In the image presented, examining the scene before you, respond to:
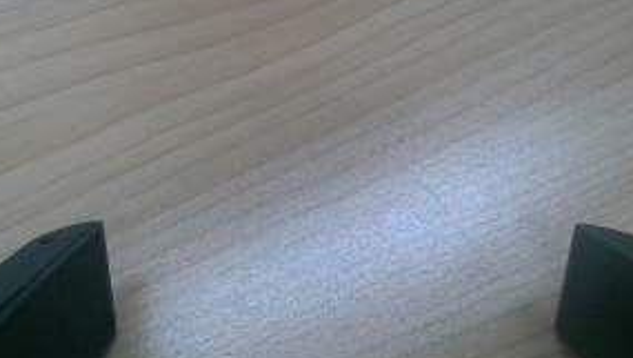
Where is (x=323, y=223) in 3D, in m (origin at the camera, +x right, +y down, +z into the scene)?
(0.001, 0.010, 0.110)

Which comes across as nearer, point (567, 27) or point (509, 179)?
point (509, 179)

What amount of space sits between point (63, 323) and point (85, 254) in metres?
0.012

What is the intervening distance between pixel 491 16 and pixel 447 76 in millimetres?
28

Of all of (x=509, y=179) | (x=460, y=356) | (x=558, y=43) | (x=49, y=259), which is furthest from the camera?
(x=558, y=43)

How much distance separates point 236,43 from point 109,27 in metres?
0.037

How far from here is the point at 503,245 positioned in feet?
0.358

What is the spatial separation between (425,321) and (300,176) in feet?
0.141

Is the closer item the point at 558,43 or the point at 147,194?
the point at 147,194

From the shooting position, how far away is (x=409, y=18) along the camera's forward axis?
0.473ft

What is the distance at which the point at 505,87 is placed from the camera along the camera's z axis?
13.2cm

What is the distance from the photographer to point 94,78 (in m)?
0.128

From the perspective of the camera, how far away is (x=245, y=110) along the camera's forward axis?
0.409 feet

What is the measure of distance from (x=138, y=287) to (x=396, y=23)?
0.101 m

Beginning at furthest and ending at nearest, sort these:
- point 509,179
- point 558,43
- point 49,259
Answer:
point 558,43
point 509,179
point 49,259

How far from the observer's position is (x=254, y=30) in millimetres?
140

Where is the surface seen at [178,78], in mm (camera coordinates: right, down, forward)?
(-37, -27, 129)

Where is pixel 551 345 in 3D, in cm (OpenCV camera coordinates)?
(4.8, 3.4, 9.8)

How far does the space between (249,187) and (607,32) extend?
0.369 ft

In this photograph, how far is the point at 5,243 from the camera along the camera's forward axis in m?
0.103

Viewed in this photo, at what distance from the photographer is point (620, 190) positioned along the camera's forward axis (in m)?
0.118

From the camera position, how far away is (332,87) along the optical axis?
13.0 centimetres
